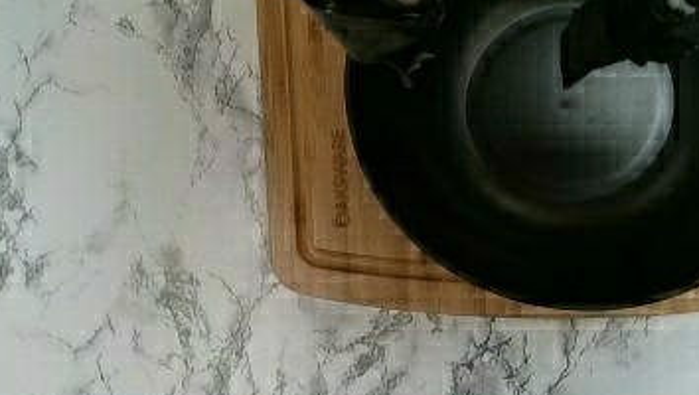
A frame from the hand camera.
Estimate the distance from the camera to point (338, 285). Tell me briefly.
It's 12.0 inches away.
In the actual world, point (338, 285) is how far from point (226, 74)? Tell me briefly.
They're about 5.5 inches apart.
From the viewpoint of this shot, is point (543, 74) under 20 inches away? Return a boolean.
True
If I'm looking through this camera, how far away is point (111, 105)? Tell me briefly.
Roughly 14.6 inches from the viewpoint.
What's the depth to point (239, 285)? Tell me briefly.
Somewhere near 13.5 inches.
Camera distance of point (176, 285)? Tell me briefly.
The camera is 13.9 inches from point (176, 285).
